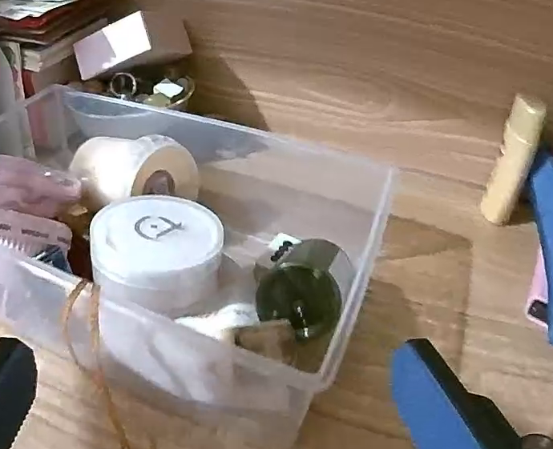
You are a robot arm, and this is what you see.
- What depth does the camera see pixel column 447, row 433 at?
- The camera is 8.4 centimetres from pixel column 447, row 433.
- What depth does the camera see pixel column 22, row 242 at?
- The camera is 22.9 centimetres from pixel column 22, row 242.
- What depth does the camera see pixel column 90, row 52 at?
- The camera is 36.0 centimetres from pixel column 90, row 52.
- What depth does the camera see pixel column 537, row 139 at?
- The camera is 31.8 centimetres from pixel column 537, row 139.
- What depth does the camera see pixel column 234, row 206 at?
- The camera is 34.6 centimetres from pixel column 234, row 206.
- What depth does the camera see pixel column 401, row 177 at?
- The camera is 41.7 centimetres from pixel column 401, row 177.
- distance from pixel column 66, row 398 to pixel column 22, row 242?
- 8.4 centimetres or so.
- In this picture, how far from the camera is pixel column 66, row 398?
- About 22.5 centimetres from the camera.
